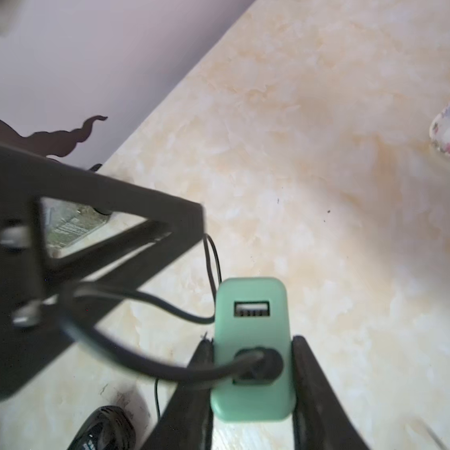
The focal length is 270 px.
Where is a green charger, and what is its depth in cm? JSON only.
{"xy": [251, 397], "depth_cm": 8.0}
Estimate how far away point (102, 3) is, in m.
0.361
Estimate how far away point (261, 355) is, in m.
0.084
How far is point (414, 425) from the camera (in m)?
0.173
